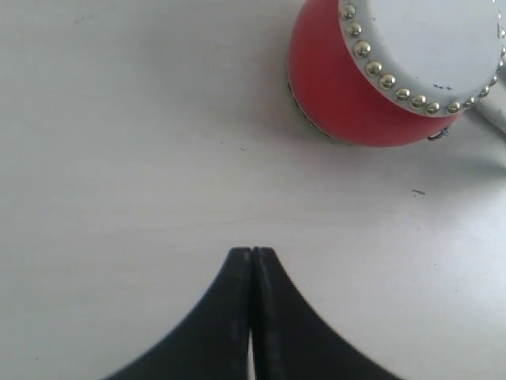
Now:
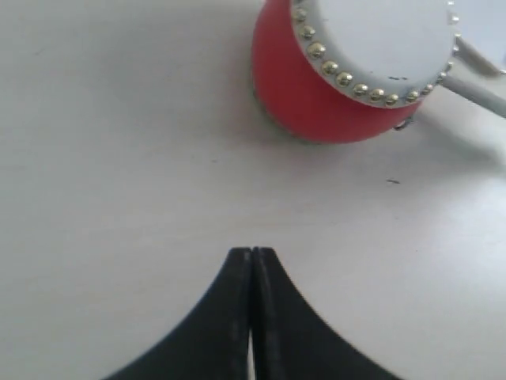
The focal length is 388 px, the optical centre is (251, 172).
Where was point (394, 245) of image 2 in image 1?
[412, 255]
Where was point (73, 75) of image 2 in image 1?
[111, 49]
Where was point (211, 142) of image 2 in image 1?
[239, 132]
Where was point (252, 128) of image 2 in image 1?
[282, 122]
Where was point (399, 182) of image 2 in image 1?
[424, 193]
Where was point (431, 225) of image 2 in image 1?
[451, 240]
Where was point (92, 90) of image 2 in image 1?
[128, 66]
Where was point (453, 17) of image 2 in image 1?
[501, 31]
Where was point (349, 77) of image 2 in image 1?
[394, 80]
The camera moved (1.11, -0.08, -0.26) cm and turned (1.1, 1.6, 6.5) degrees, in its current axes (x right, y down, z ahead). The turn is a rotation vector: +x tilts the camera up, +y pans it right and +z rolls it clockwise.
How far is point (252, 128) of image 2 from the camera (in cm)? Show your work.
Match in image 1: (282, 122)
Lens distortion: small
Corrected for the turn = (282, 122) rotated by (-1.1, -1.6, -6.5) degrees = (266, 127)
Shift in x = 266 - 252 = 14 px
Pixels from centre = 266 - 251 = 15 px
Depth = (focal length * move right - pixels from centre * move ahead) / shift = (388 * 1.11 - 15 * (-0.26)) / 14 = (430.68 - (-3.9)) / 14 = 434.58 / 14 = 31.0 cm
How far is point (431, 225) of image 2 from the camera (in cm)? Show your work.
Match in image 1: (451, 240)
Lens distortion: small
Corrected for the turn = (451, 240) rotated by (-1.1, -1.6, -6.5) degrees = (445, 224)
Shift in x = 445 - 431 = 14 px
Pixels from centre = 445 - 251 = 194 px
Depth = (focal length * move right - pixels from centre * move ahead) / shift = (388 * 1.11 - 194 * (-0.26)) / 14 = (430.68 - (-50.44)) / 14 = 481.12 / 14 = 34.4 cm
